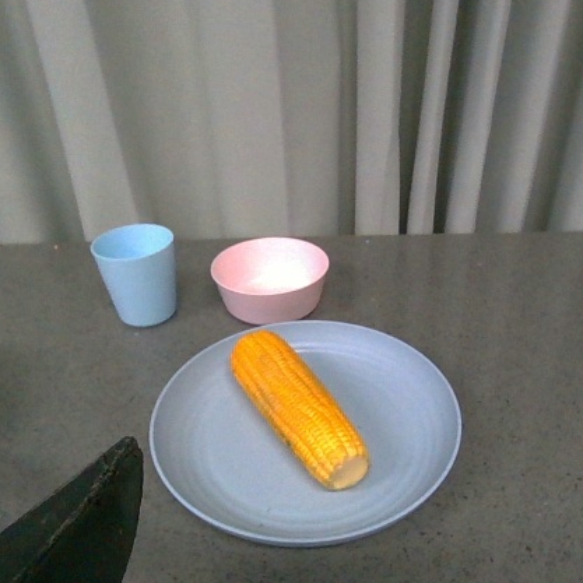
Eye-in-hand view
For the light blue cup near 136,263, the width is 6.7 centimeters.
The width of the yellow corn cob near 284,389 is 4.6 centimeters.
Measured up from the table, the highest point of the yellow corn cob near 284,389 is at 5.2 centimeters.
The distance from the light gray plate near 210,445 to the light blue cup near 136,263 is 19.4 centimeters.
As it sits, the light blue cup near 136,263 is 7.9 centimeters tall.
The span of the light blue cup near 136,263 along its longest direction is 10.5 centimeters.
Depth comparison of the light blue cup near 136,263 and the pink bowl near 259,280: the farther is the pink bowl.
